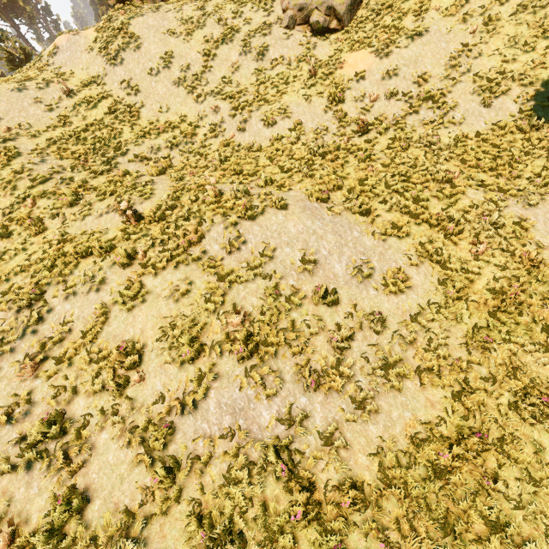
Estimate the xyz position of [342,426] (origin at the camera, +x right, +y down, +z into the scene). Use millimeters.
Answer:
(1366, 3051, 5500)

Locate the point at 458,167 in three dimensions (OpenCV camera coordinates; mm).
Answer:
(6562, -3809, 9789)

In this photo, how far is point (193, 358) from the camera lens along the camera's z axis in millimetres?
5988

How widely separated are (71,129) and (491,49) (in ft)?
62.2

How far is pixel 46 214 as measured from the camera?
32.2 feet

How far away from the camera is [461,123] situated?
10922 millimetres

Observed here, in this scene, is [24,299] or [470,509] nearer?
[470,509]

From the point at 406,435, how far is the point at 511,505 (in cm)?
184

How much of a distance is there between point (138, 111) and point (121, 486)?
15.1m

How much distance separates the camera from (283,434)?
5.39m

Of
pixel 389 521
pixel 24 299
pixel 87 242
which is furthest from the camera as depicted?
pixel 87 242

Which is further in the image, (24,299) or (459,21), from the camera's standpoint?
(459,21)

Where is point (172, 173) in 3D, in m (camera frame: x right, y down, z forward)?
(-3.93, -3.90, 10.61)

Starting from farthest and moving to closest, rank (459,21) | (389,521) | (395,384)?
(459,21), (395,384), (389,521)

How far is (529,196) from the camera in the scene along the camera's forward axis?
862cm

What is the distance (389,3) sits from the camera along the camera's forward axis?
1321 centimetres

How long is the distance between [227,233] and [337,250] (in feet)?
10.3

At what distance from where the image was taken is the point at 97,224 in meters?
9.12

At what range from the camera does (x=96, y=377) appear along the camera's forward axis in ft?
20.1

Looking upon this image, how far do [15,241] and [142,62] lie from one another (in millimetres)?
11061

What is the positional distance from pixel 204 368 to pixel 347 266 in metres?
4.43

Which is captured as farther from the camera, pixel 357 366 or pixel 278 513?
pixel 357 366

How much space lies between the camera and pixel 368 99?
12.0 m
